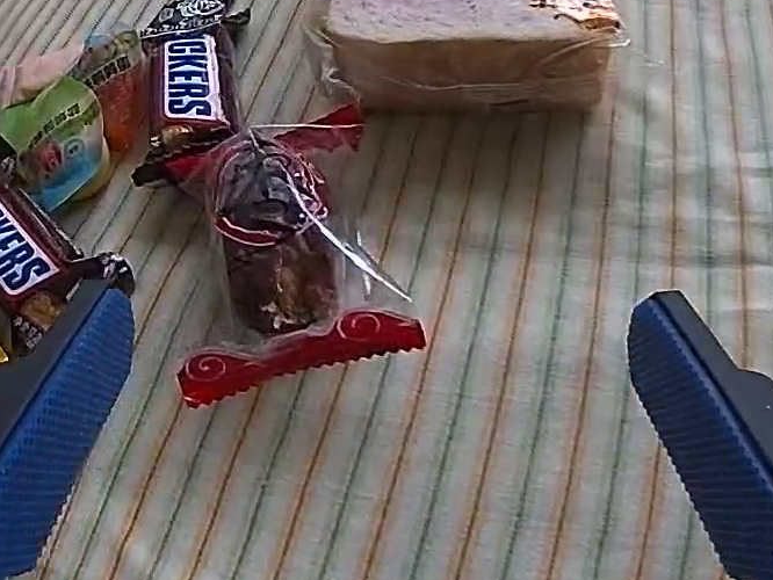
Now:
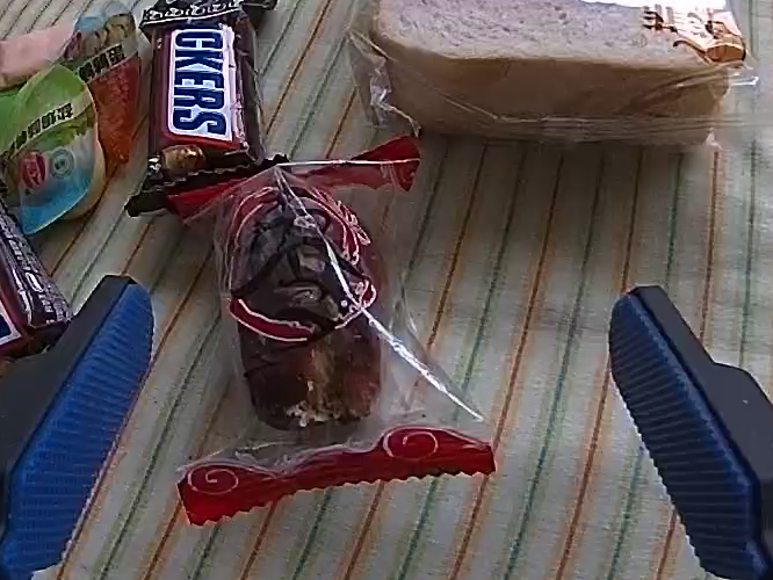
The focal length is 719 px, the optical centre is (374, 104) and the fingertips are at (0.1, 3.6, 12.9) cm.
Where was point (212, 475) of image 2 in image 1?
[205, 362]
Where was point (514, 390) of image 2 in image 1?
[447, 298]
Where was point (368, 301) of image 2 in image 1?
[321, 215]
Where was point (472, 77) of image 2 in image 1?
[402, 57]
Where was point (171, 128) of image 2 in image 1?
[166, 113]
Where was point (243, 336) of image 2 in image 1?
[227, 252]
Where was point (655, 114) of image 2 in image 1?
[546, 75]
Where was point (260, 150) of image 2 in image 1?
[239, 128]
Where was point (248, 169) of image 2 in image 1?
[229, 136]
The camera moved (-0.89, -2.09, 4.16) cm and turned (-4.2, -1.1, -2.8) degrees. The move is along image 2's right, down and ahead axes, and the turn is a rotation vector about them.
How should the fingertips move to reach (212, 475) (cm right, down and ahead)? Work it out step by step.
Match in image 1: (205, 362)
Lens distortion: too large to triangulate
Depth ≈ 11.2 cm
Right of the camera ≈ -2.8 cm
Down from the camera ≈ 6.5 cm
From the fingertips = (right, down, depth) - fingertips = (-2.8, 6.5, 11.2) - (0.1, 3.6, 12.9) = (-2.9, 2.9, -1.7) cm
Between the fingers? no
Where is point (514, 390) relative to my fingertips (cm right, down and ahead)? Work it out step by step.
Match in image 1: (447, 298)
Lens distortion: too large to triangulate
Depth ≈ 13.3 cm
Right of the camera ≈ 2.8 cm
Down from the camera ≈ 5.7 cm
From the fingertips = (right, down, depth) - fingertips = (2.8, 5.7, 13.3) - (0.1, 3.6, 12.9) = (2.7, 2.1, 0.4) cm
Between the fingers? no
